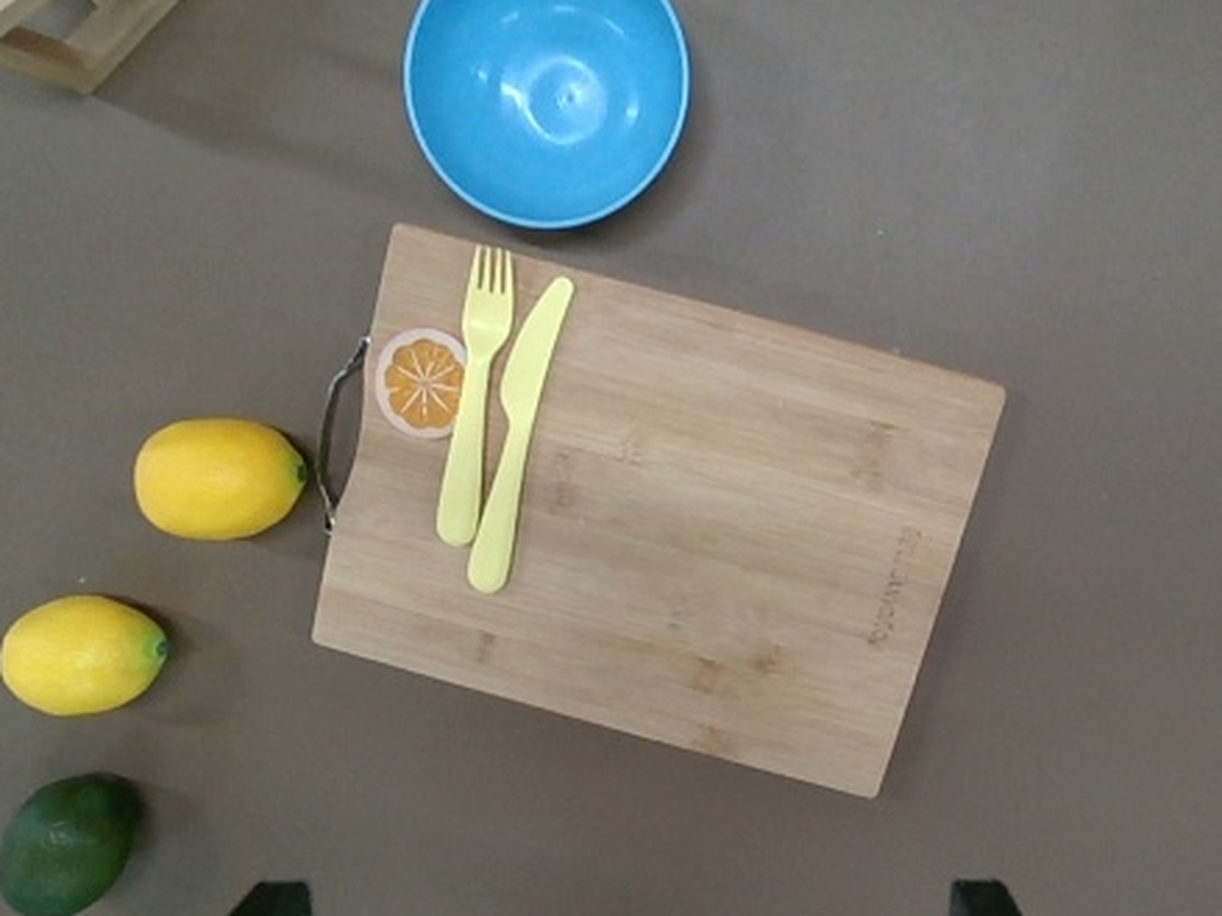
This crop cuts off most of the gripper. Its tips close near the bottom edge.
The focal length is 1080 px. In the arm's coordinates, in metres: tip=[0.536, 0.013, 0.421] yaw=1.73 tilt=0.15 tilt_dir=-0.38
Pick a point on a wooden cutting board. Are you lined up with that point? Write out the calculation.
Wooden cutting board: pixel (752, 485)
Where the gripper would land: (744, 441)
Gap right in the image ~ 0.003 m
Gap up in the image ~ -0.024 m
Image right, in the arm's axes = (cos(yaw), sin(yaw)) = (cos(1.73), sin(1.73)) = (-0.159, 0.987)
Image up, in the arm's axes = (-sin(yaw), cos(yaw)) = (-0.987, -0.159)
Move = gap right * image right + gap up * image up = 0.003 * (-0.159, 0.987) + (-0.024) * (-0.987, -0.159) = (0.023, 0.007) m
New position = tip + move = (0.536, 0.013) + (0.023, 0.007) = (0.559, 0.020) m
Length of the move = sqrt(0.023**2 + 0.007**2) = 0.024 m
Lined up (within 0.02 m)? 0.024 >= 0.02, so no
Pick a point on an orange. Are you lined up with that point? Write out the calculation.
Orange: pixel (418, 380)
Where the gripper would land: (744, 441)
Gap right in the image ~ -0.172 m
Gap up in the image ~ 0.035 m
Image right, in the arm's axes = (cos(yaw), sin(yaw)) = (cos(1.73), sin(1.73)) = (-0.159, 0.987)
Image up, in the arm's axes = (-sin(yaw), cos(yaw)) = (-0.987, -0.159)
Move = gap right * image right + gap up * image up = -0.172 * (-0.159, 0.987) + 0.035 * (-0.987, -0.159) = (-0.007, -0.175) m
New position = tip + move = (0.536, 0.013) + (-0.007, -0.175) = (0.529, -0.162) m
Length of the move = sqrt((-0.007)**2 + (-0.175)**2) = 0.175 m
Lined up (within 0.02 m)? 0.175 >= 0.02, so no
